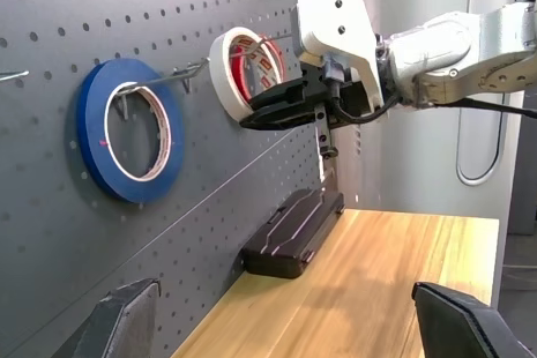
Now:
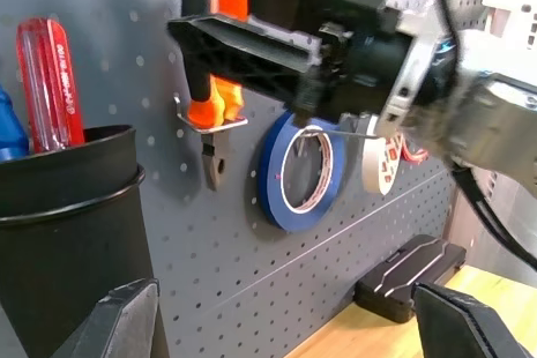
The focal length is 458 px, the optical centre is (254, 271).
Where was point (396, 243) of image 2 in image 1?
[274, 202]
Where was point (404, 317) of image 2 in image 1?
[296, 270]
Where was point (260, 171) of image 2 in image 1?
[80, 140]
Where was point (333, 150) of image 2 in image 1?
[164, 107]
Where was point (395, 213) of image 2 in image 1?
[263, 171]
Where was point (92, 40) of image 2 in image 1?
out of view
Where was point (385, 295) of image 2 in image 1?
[271, 254]
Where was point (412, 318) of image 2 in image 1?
[305, 270]
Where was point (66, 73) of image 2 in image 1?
out of view
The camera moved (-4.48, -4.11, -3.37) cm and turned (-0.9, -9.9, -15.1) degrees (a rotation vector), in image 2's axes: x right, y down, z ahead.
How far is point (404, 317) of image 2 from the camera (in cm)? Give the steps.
In image 1: (296, 270)
Lens distortion: small
Corrected for the turn = (296, 270) rotated by (0.9, 9.9, 15.1) degrees = (377, 285)
Disparity in y = 285 - 317 = -32 px
Pixels from centre = 285 - 271 = 14 px
Depth = (focal length · move down - pixels from centre · move ahead) / disparity = (458 · (-4.11) - 14 · (-3.37)) / (-32) = (-1882.38 - (-47.18)) / (-32) = -1835.2 / (-32) = 57.4 cm
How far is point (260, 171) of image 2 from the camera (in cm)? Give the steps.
In image 1: (80, 140)
Lens distortion: small
Corrected for the turn = (80, 140) rotated by (0.9, 9.9, 15.1) degrees = (203, 109)
Disparity in y = 109 - 171 = -62 px
Pixels from centre = 109 - 271 = -162 px
Depth = (focal length · move down - pixels from centre · move ahead) / disparity = (458 · (-4.11) - (-162) · (-3.37)) / (-62) = (-1882.38 - 545.94) / (-62) = -2428.32 / (-62) = 39.2 cm
